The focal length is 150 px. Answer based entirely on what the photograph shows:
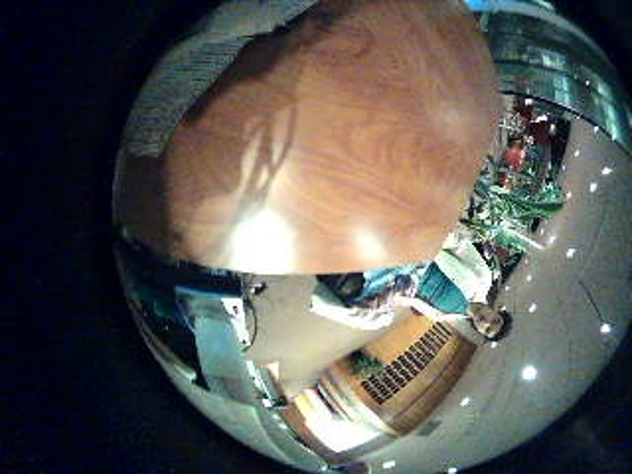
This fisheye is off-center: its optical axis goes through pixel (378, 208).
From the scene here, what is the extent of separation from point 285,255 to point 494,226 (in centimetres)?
91.5

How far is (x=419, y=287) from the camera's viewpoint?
80.4cm

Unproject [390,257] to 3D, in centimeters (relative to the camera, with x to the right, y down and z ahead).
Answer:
(2.0, 8.9, 25.9)

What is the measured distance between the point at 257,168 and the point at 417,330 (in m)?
5.59

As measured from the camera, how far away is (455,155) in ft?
0.84

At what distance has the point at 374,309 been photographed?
49.9 cm

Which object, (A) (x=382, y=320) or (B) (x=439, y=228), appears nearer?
(B) (x=439, y=228)

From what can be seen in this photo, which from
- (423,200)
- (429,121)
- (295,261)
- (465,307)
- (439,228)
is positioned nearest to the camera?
(295,261)

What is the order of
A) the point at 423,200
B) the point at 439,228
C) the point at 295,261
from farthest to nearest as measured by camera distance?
the point at 439,228 > the point at 423,200 > the point at 295,261

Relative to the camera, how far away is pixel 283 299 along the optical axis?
3.302 feet

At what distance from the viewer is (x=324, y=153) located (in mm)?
118

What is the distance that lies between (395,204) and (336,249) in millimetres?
99

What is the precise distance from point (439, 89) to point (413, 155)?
0.10 meters

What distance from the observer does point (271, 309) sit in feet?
3.15

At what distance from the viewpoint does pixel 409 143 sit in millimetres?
173

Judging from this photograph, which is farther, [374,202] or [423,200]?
[423,200]

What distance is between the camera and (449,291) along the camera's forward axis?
2.404 feet

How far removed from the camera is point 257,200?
0.321 ft

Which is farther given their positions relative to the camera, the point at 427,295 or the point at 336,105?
the point at 427,295

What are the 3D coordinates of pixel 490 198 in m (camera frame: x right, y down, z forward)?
(0.566, -0.052, 0.640)

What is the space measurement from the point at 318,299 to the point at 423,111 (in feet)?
2.16

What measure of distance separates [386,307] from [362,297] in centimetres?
10.3

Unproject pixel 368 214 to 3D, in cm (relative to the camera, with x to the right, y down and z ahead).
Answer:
(-1.3, 0.7, 18.1)
